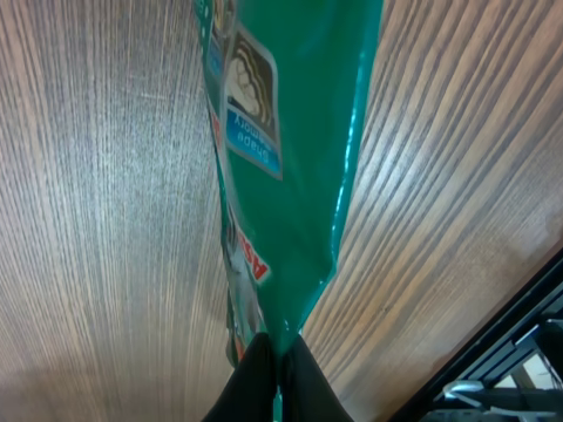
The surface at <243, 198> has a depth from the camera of 9.2 centimetres.
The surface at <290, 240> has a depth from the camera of 8.1 centimetres.
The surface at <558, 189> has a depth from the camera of 24.8 centimetres.
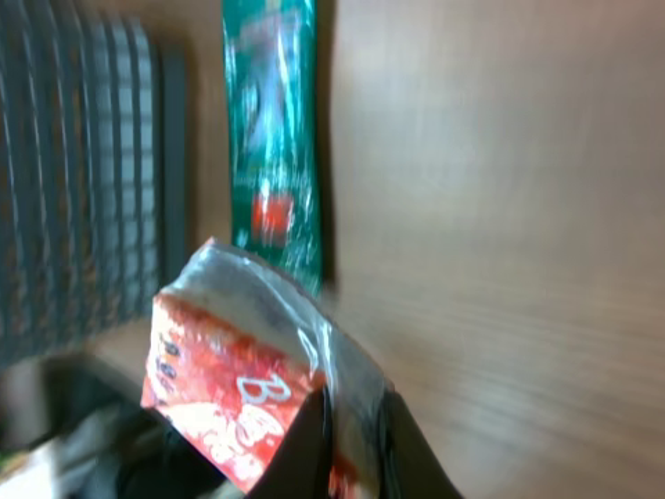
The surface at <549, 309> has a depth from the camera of 27.0 centimetres.
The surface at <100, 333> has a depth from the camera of 51.4 centimetres.
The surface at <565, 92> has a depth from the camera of 24.7 centimetres.
